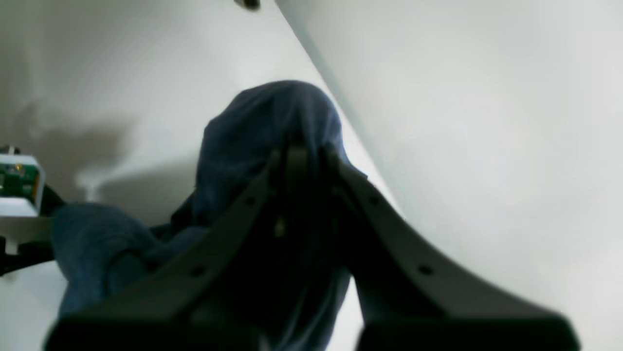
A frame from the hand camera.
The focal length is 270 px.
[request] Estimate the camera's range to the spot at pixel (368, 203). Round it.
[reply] It's about 3 inches away.
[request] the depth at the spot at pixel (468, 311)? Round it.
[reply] The camera is 2 inches from the spot at pixel (468, 311).
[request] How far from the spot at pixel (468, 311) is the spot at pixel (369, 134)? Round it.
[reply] They're about 24 inches apart.
